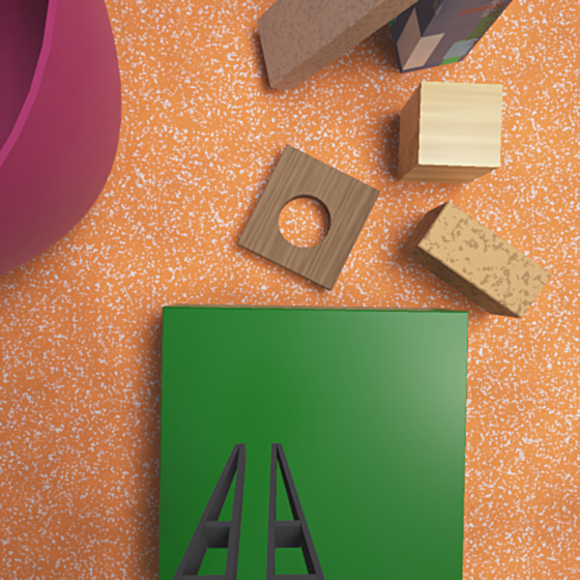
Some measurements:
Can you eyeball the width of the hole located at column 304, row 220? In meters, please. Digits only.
0.031
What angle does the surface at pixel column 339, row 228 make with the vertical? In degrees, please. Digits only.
90
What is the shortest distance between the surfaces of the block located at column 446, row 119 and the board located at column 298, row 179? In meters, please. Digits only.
0.015
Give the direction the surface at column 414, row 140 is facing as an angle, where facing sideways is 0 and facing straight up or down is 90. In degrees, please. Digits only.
1
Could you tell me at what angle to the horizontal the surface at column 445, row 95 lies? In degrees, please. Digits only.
0
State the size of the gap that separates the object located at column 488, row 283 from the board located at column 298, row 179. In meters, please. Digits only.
0.028
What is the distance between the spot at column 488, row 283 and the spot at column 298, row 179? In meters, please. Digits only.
0.121
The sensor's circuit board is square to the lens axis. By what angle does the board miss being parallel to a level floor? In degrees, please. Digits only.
2
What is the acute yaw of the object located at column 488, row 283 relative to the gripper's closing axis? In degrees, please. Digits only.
35
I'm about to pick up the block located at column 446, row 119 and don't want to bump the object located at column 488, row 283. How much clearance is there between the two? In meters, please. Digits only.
0.018
